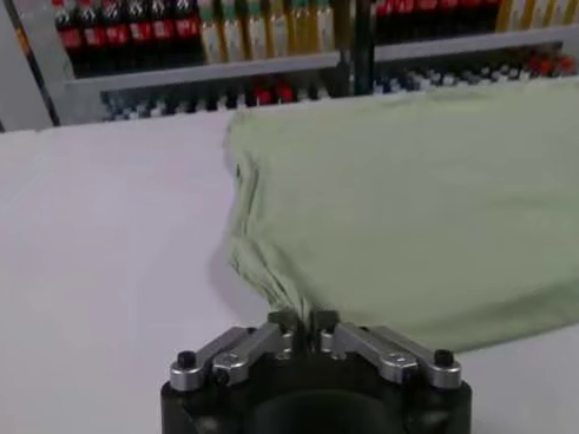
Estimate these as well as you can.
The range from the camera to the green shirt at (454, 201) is 37 centimetres.
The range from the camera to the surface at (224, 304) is 29 centimetres.
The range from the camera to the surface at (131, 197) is 42 centimetres.
